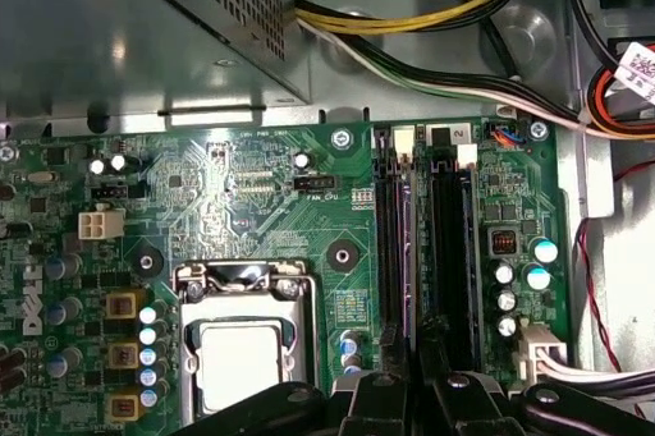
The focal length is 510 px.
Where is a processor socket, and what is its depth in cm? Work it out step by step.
Pixel: (248, 313)
Opposite edges: (182, 343), (316, 334)
Span in pixels = √((316 - 182)² + (343 - 334)²) = 134 px
Actual span ≈ 4.9 cm
Distance = focal length · actual span / span in pixels = 510 · 4.9 / 134 = 18.6 cm
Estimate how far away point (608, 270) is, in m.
0.194
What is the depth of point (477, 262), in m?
0.172
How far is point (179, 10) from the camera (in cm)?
9.0
